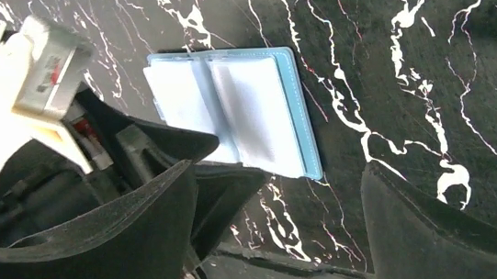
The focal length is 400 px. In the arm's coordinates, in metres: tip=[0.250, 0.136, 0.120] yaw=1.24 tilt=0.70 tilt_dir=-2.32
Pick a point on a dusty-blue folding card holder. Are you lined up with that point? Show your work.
Dusty-blue folding card holder: at (255, 113)
Where the gripper would land if lowered straight down: (396, 62)
Offset right in the image ≈ -0.094 m
Offset up in the image ≈ -0.066 m
Image right, in the arm's axes = (cos(yaw), sin(yaw)) = (cos(1.24), sin(1.24)) = (0.325, 0.946)
Image up, in the arm's axes = (-sin(yaw), cos(yaw)) = (-0.946, 0.325)
Move = offset right * image right + offset up * image up = -0.094 * (0.325, 0.946) + (-0.066) * (-0.946, 0.325) = (0.032, -0.110) m
New position = tip + move = (0.250, 0.136) + (0.032, -0.110) = (0.282, 0.026) m
Length of the move = sqrt(0.032^2 + (-0.110)^2) = 0.115 m
Lined up (within 0.02 m)? 0.115 >= 0.02, so no
